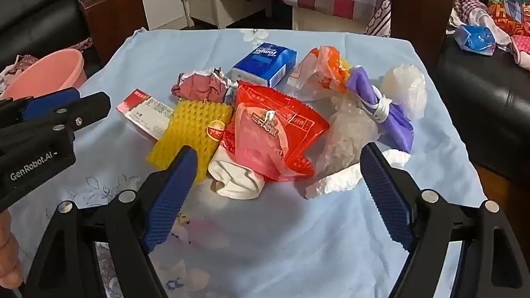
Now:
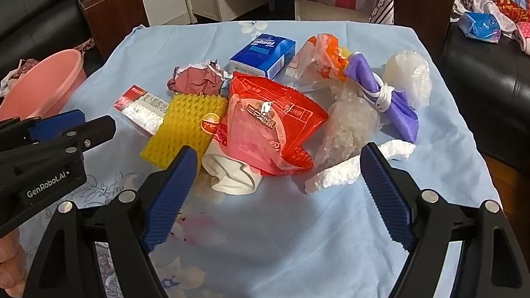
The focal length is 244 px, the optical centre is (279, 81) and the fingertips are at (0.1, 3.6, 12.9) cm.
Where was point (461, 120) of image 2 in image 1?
[454, 131]
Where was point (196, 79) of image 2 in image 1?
[200, 86]
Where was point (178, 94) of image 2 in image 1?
[182, 100]
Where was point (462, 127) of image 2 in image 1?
[455, 138]
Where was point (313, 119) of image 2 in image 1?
[314, 129]
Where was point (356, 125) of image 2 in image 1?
[355, 135]
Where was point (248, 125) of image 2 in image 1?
[253, 133]
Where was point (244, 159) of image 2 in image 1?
[249, 165]
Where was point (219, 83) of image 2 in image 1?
[223, 91]
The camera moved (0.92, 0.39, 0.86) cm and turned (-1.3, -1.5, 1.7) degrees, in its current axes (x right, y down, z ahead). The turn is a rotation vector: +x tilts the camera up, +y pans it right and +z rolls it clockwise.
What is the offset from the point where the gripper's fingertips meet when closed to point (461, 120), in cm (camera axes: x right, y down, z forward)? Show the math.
In image 1: (454, 131)
Lens distortion: too large to triangulate
Depth by eye ≈ 21.1 cm
Right of the camera ≈ 20.1 cm
Down from the camera ≈ 4.3 cm
From the fingertips = (right, down, depth) - fingertips = (20.1, 4.3, 21.1) - (0.1, 3.6, 12.9) = (20.0, 0.7, 8.2) cm
Between the fingers? no
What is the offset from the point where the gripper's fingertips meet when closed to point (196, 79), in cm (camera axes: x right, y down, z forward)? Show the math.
In image 1: (200, 86)
Lens distortion: too large to triangulate
Depth by eye ≈ 23.9 cm
Right of the camera ≈ -8.5 cm
Down from the camera ≈ -0.1 cm
From the fingertips = (right, down, depth) - fingertips = (-8.5, -0.1, 23.9) - (0.1, 3.6, 12.9) = (-8.6, -3.7, 11.0) cm
Between the fingers? no
